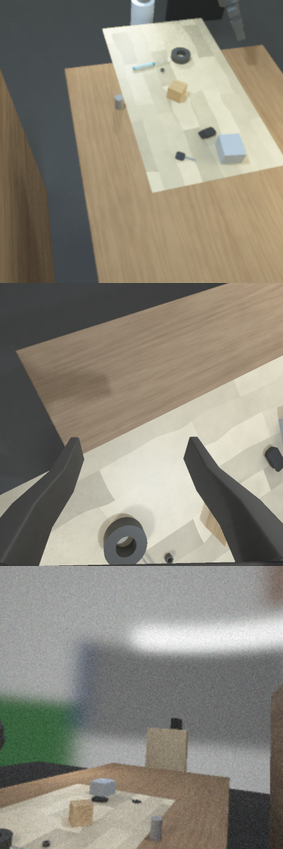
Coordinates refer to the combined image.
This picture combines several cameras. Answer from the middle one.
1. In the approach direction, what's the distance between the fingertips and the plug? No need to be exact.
Approximately 0.11 meters
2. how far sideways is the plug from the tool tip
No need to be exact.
Right 0.28 meters
